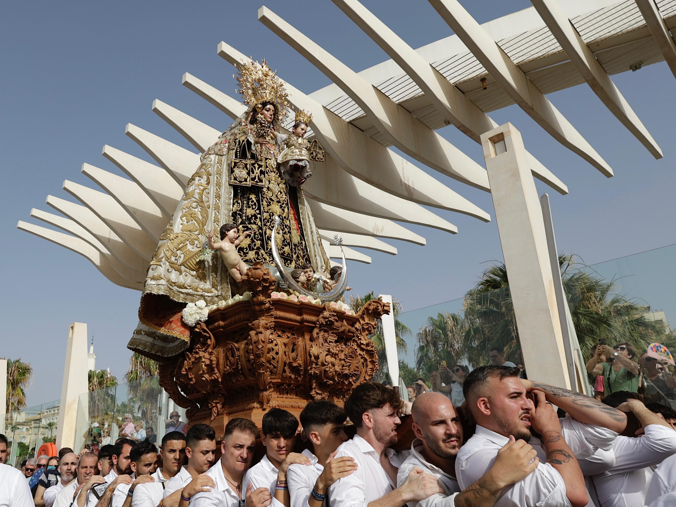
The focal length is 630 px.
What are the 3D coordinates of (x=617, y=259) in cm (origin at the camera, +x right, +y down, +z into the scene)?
(393, 10, 925)

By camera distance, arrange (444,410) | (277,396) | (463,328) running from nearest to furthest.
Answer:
(444,410), (277,396), (463,328)

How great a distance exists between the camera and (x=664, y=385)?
810 centimetres

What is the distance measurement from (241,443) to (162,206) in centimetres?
1052

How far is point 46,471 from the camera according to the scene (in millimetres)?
8954

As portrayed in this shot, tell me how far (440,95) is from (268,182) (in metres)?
2.78

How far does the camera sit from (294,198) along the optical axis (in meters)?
9.94

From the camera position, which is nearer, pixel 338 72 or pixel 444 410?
pixel 444 410

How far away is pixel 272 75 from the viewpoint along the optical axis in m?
9.76

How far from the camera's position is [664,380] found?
811cm

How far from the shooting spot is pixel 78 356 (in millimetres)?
17802

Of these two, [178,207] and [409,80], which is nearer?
[178,207]

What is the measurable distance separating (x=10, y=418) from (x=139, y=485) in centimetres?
1928

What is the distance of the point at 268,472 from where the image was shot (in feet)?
12.6

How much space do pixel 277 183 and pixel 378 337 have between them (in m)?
5.12

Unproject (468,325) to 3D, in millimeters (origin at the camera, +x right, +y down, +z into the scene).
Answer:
(2099, 1186, 10410)

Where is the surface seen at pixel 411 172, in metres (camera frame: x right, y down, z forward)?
(1.45, -1.60, 12.81)

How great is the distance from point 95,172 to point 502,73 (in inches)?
369

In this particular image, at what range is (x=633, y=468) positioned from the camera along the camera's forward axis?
3.28 metres

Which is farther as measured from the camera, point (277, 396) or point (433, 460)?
point (277, 396)

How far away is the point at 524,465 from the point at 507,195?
665 centimetres

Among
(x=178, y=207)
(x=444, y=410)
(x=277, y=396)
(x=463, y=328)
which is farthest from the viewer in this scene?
(x=463, y=328)

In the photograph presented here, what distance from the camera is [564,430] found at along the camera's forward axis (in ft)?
10.3
